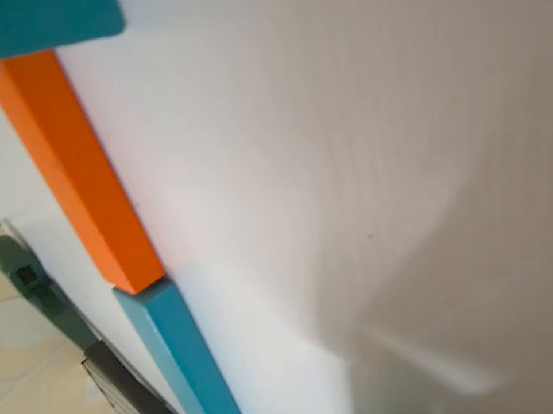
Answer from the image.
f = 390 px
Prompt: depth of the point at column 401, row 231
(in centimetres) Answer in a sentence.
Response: The depth of the point at column 401, row 231 is 6.7 cm.

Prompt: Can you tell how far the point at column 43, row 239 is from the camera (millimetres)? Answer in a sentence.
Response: The distance from the camera to the point at column 43, row 239 is 323 mm.

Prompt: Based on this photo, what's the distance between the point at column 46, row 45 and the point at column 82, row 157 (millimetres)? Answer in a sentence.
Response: The estimated distance from the point at column 82, row 157 to the point at column 46, row 45 is 56 mm.

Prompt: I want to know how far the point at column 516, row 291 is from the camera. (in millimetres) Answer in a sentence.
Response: The camera sees the point at column 516, row 291 at a depth of 55 mm.

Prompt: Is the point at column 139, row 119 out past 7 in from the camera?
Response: no

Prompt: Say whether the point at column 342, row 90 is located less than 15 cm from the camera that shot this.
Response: yes

